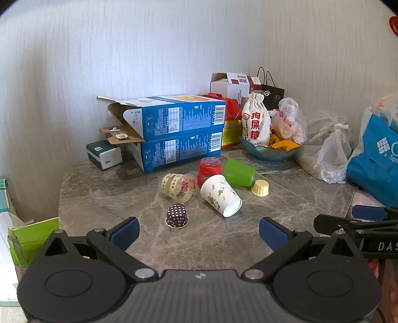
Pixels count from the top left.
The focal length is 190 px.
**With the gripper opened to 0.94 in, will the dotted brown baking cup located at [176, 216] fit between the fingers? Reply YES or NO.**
NO

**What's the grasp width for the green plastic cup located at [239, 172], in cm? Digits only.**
8.7

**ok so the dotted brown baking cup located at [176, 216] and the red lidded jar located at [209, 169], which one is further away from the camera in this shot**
red lidded jar

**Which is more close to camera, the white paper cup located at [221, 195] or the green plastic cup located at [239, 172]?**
white paper cup

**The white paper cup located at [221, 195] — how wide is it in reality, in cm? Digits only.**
5.9

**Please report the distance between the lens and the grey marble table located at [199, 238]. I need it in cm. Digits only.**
34.1

